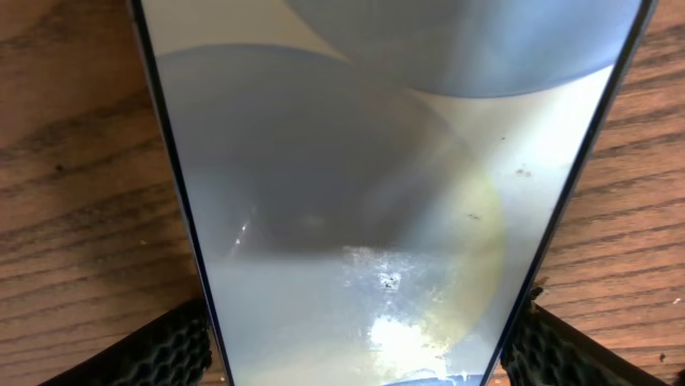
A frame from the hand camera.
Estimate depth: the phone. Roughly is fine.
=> ~6 centimeters
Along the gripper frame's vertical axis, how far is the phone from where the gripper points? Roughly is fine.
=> up: 6 centimeters
